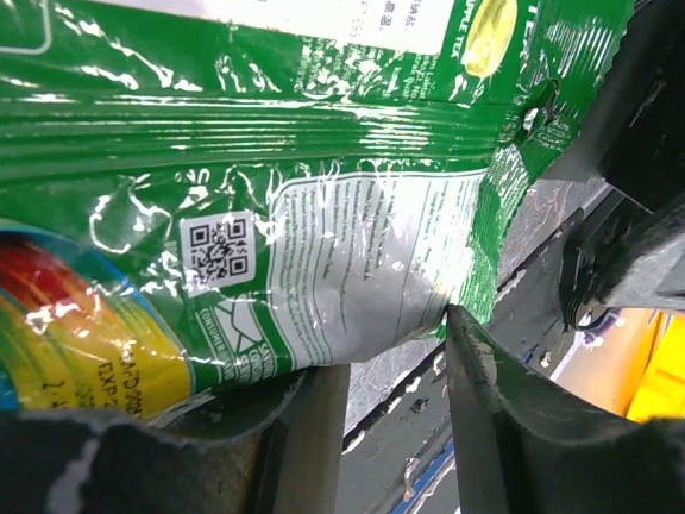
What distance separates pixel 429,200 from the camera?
Pixel 429,200 sits about 10 centimetres away.
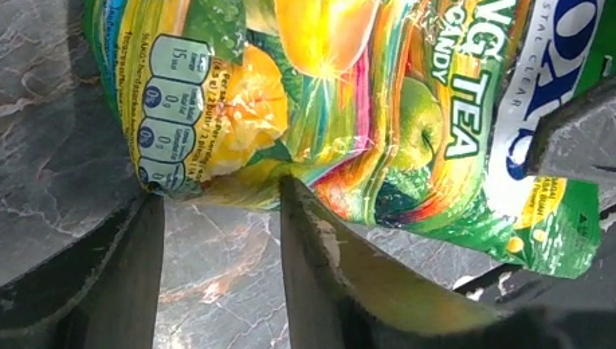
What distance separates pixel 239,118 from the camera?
Pixel 239,118 sits about 13 centimetres away.
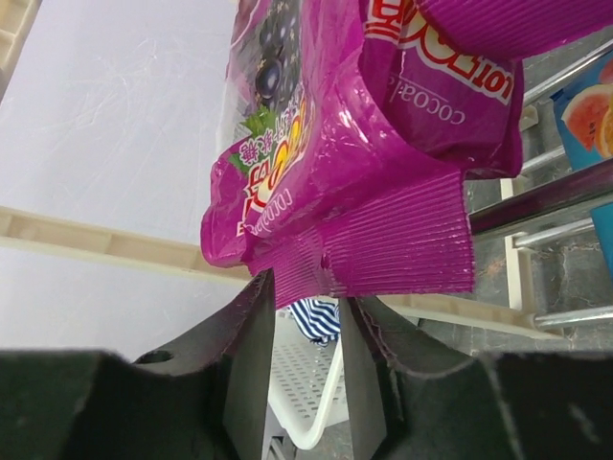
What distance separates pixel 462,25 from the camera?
Pixel 462,25 sits about 8 centimetres away.
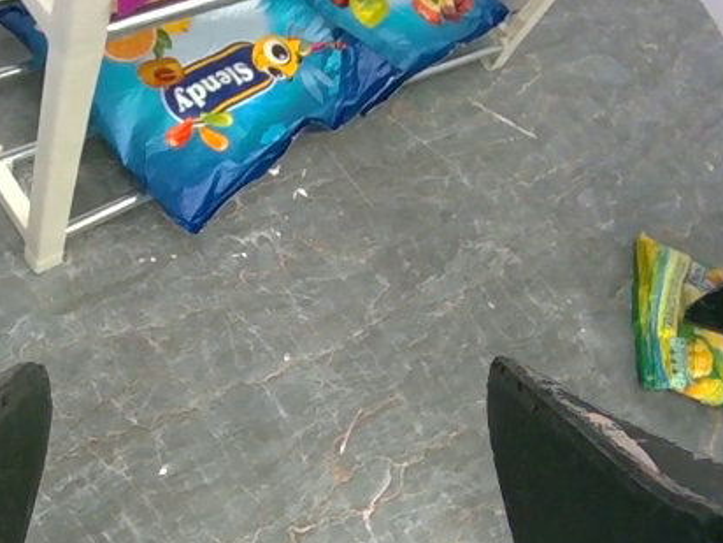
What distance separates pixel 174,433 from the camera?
Pixel 174,433 sits about 42 centimetres away.
